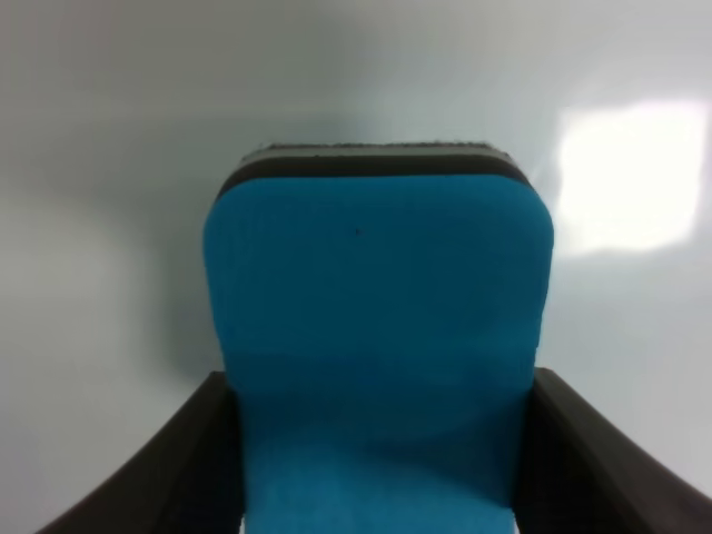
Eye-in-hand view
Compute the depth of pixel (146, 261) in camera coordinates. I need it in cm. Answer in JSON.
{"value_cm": 18.8}
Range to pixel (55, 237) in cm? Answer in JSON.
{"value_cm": 18.3}
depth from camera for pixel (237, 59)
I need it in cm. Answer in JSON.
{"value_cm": 16.5}
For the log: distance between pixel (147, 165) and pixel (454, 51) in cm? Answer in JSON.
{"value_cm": 8.4}
